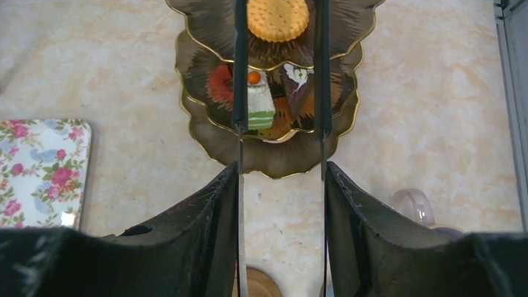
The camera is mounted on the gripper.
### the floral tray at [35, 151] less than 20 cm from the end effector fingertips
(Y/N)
N

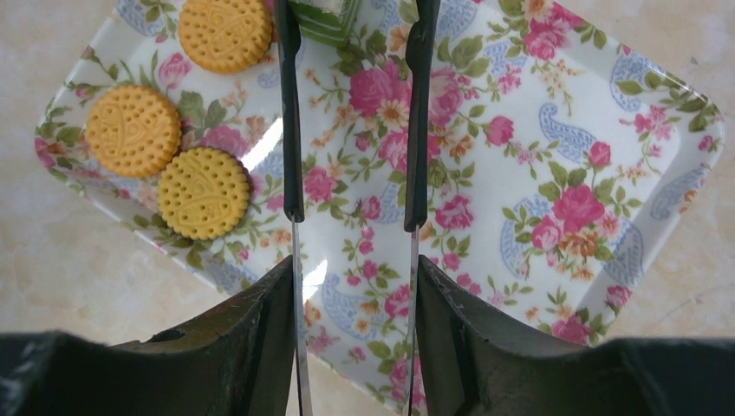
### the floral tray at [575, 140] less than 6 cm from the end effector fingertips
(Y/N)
N

